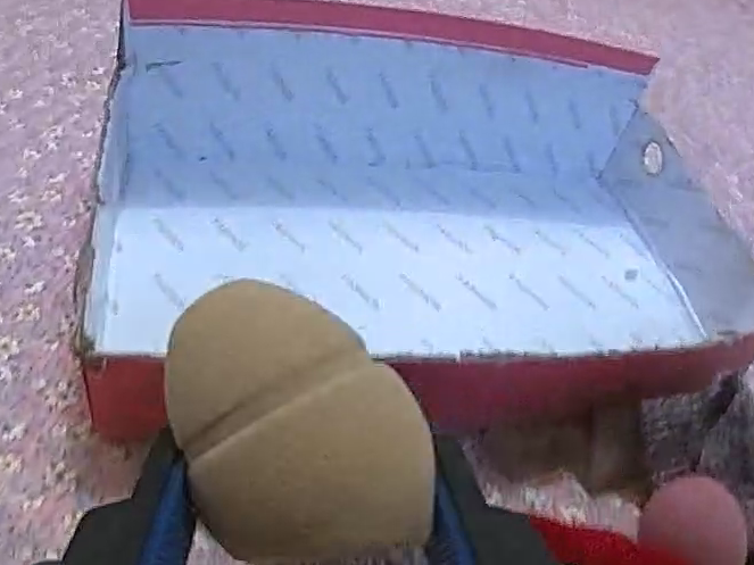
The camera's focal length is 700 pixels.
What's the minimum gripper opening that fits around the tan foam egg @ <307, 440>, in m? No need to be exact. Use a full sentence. Width-wise, the tan foam egg @ <307, 440> comes in at 0.04 m.
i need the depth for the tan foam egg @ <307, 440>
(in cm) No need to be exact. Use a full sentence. The range from the camera to the tan foam egg @ <307, 440> is 10 cm.
